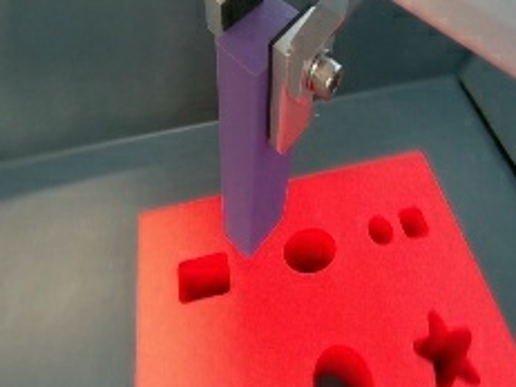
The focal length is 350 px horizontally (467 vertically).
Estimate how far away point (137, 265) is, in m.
0.300
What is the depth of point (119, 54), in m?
0.328
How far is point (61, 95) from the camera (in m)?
0.336
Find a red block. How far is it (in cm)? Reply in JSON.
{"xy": [367, 300], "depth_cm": 22.6}
